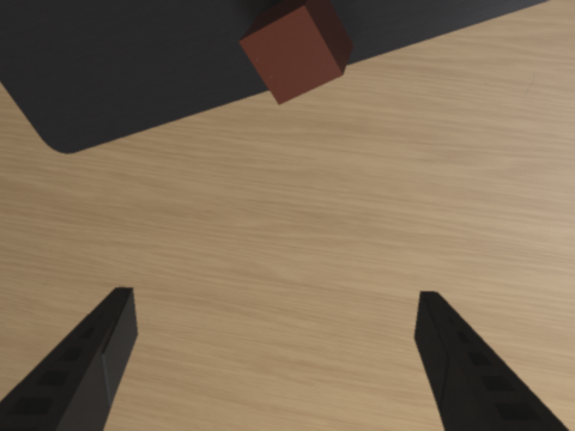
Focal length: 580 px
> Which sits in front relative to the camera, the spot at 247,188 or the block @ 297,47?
The block @ 297,47
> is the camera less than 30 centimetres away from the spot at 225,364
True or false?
False
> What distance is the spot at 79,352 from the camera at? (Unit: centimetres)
About 12.7 centimetres
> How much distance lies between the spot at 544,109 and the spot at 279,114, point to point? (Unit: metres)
About 0.124 metres
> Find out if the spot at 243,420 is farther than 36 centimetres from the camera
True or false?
True
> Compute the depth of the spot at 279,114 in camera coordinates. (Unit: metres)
About 0.293 metres
